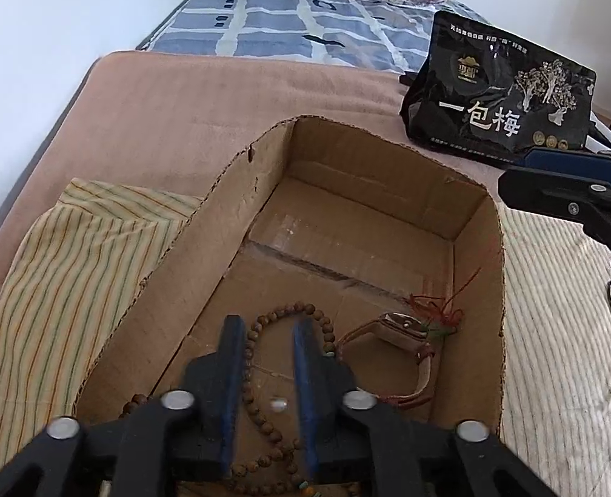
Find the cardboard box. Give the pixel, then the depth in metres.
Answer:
(477, 209), 0.263 metres

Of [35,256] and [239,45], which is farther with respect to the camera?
[239,45]

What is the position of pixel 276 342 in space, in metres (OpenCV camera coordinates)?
(-0.017, 0.055, 0.215)

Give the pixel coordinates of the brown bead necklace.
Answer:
[265,434]

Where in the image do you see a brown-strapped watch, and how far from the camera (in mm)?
[399, 337], 212 mm

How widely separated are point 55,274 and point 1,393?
3.66 inches

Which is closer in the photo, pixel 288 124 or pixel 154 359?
pixel 154 359

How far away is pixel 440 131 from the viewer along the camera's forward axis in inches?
14.65

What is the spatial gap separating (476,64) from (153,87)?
1.191 feet

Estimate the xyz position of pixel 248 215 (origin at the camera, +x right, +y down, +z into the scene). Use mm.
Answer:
(-39, -23, 253)

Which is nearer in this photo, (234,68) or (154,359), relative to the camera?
(154,359)

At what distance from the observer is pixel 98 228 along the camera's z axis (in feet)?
0.803

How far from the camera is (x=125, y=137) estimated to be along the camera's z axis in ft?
1.061

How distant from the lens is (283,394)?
19.5 cm

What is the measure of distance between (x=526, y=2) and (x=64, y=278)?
196.6cm

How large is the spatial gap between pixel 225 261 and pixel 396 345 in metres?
0.120

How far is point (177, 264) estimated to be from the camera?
0.587 ft

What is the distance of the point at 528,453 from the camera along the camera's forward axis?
190mm

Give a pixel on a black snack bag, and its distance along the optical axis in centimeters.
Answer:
[499, 106], 35.3 centimeters

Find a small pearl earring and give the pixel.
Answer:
(279, 405)

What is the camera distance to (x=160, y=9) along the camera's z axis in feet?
1.993

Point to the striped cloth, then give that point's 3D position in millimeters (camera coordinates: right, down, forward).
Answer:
(562, 397), at (197, 113, 217)

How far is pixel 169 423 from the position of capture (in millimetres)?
68
